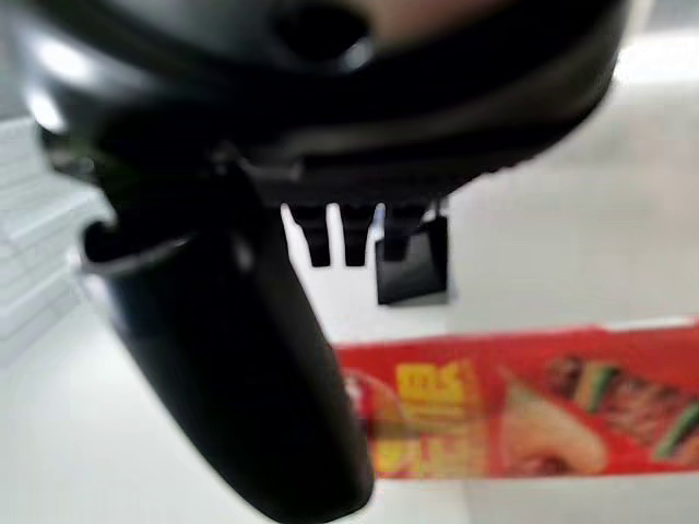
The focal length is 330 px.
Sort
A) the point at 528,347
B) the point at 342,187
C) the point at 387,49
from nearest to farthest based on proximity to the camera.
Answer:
the point at 387,49
the point at 342,187
the point at 528,347

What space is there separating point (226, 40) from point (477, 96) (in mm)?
35

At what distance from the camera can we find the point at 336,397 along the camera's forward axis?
7.0 cm

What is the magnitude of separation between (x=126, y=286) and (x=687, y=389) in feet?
0.542

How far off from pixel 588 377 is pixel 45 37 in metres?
0.162

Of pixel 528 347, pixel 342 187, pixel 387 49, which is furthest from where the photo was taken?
pixel 528 347

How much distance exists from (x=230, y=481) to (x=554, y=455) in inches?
4.68

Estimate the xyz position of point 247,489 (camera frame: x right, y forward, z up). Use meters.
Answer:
(-0.021, 0.068, -0.045)

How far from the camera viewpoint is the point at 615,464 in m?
0.120

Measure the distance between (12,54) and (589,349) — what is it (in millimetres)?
162

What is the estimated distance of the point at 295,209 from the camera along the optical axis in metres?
0.135

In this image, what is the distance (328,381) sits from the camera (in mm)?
68

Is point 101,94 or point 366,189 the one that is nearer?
point 101,94

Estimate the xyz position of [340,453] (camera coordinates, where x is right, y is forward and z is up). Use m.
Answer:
(-0.002, 0.072, -0.039)

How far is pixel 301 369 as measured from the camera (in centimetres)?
6.2

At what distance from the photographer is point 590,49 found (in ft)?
0.147

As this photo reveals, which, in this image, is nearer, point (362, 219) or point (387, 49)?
point (387, 49)

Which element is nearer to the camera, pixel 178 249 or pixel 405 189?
pixel 178 249

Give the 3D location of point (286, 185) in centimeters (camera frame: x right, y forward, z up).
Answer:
(-1.3, 6.8, 1.8)

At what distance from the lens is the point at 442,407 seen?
126mm

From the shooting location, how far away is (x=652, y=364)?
0.113m

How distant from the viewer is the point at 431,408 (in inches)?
4.98

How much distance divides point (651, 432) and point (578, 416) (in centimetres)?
2.3
